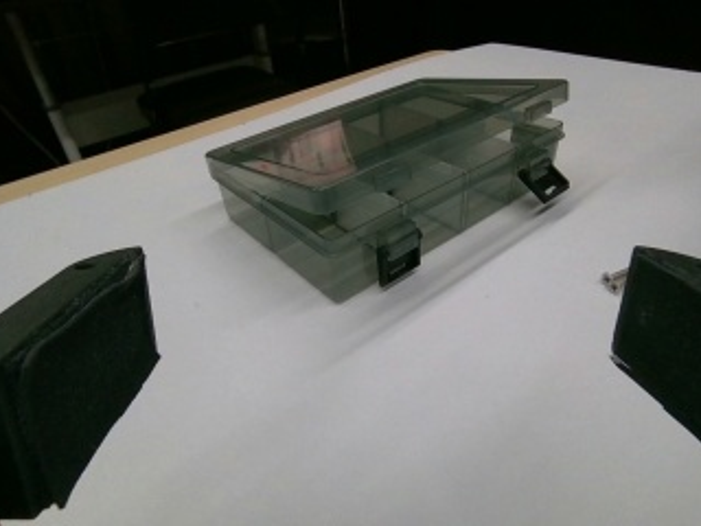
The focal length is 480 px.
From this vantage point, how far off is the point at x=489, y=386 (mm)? That's 199 millimetres.
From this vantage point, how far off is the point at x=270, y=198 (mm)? That's 259 millimetres.
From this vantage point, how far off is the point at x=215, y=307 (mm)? That's 253 millimetres.
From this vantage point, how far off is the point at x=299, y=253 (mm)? That's 255 millimetres.
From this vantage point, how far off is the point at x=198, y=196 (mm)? That's 359 millimetres.
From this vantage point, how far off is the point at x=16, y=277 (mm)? That's 290 millimetres.
